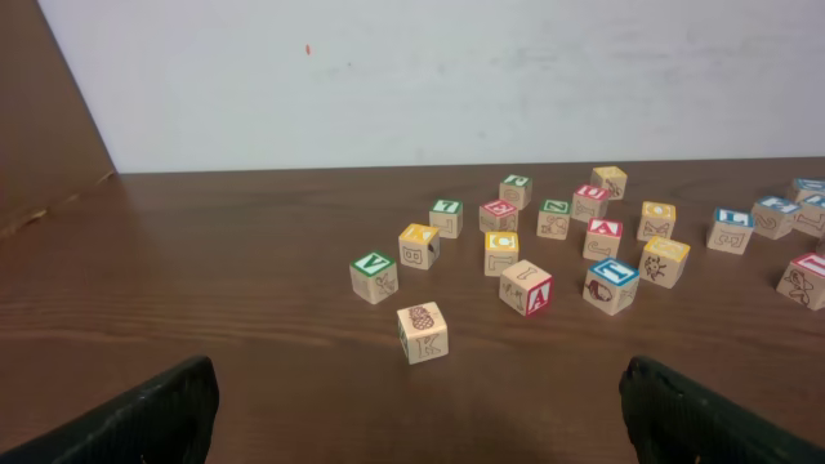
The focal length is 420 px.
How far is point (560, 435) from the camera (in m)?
0.25
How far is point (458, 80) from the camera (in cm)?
55.8
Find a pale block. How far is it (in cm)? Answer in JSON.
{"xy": [419, 240], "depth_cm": 39.1}
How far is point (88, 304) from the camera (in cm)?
38.9
